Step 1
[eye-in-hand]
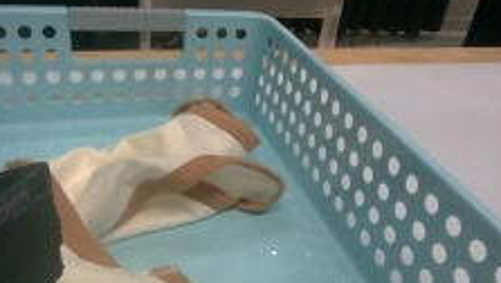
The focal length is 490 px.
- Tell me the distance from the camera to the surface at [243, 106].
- The surface at [243, 106] sits about 40.3 centimeters away.
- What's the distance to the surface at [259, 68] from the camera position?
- 38.5 centimeters from the camera.
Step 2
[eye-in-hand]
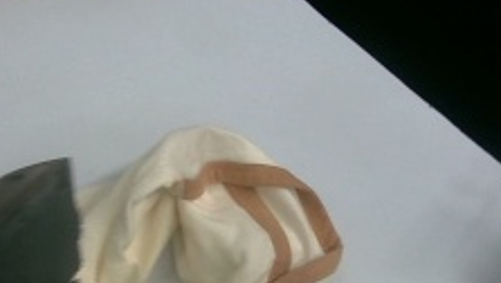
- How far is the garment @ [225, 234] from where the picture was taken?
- Around 22.3 centimeters.
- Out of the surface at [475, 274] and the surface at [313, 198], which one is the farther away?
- It's the surface at [475, 274].
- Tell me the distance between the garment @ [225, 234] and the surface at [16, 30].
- Straight line: 20.1 centimeters.
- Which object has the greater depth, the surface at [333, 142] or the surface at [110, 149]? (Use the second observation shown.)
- The surface at [333, 142] is further.
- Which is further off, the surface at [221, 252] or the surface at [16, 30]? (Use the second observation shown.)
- It would be the surface at [16, 30].
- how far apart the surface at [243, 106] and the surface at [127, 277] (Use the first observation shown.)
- It comes to 22.3 centimeters.
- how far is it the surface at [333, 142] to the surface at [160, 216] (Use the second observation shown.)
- Estimated: 18.0 centimeters.
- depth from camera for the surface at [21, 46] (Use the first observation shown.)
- About 32.8 centimeters from the camera.
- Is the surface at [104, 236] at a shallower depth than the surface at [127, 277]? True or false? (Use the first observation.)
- False.
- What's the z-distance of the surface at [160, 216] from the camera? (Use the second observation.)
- Maybe 22.1 centimeters.
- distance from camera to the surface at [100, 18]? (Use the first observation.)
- Maybe 34.0 centimeters.
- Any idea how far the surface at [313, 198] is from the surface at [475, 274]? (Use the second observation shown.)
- 15.7 centimeters or so.
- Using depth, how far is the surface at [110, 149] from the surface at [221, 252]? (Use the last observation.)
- Just about 10.3 centimeters.
